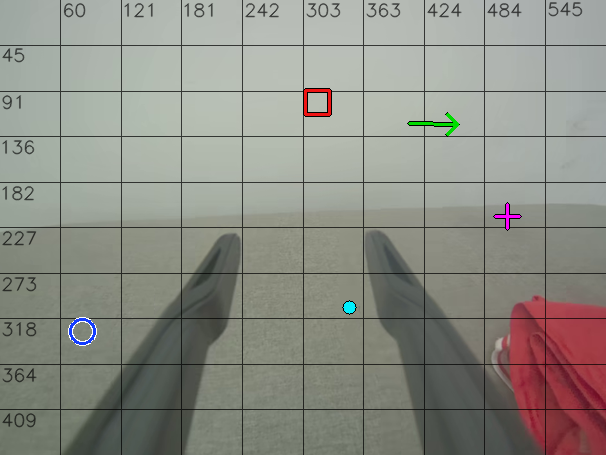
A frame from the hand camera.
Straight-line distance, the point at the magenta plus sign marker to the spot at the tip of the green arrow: 9.9 in.
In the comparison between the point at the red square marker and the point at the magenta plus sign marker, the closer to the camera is the point at the magenta plus sign marker.
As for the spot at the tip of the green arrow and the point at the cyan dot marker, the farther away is the spot at the tip of the green arrow.
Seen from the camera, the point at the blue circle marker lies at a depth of 10.5 in.
